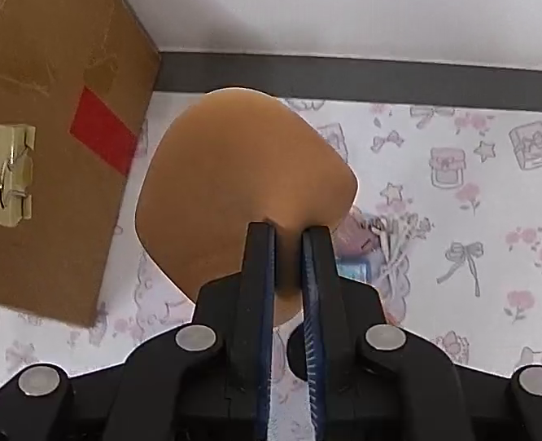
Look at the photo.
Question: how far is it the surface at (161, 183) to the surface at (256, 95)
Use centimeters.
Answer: It comes to 3.8cm.

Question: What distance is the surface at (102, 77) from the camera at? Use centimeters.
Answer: It's 40.4cm away.

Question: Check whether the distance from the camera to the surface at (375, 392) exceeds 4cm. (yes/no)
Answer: yes

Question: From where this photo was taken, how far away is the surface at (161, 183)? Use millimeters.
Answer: Around 144mm.

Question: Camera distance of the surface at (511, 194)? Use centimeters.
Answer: It's 39.4cm away.

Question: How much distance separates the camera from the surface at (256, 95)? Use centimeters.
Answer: Close to 13.6cm.

